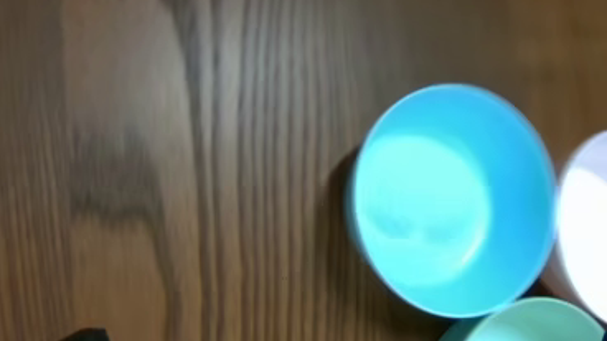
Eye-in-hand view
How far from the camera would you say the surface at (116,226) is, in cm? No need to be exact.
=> 27 centimetres.
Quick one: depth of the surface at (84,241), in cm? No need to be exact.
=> 26 centimetres from the camera.
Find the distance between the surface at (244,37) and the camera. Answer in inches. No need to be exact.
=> 12 inches from the camera.
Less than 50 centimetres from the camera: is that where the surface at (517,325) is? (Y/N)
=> Y
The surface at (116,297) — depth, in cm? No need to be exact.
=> About 26 centimetres from the camera.
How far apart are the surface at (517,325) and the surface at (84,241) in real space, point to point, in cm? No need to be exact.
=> ~24 centimetres
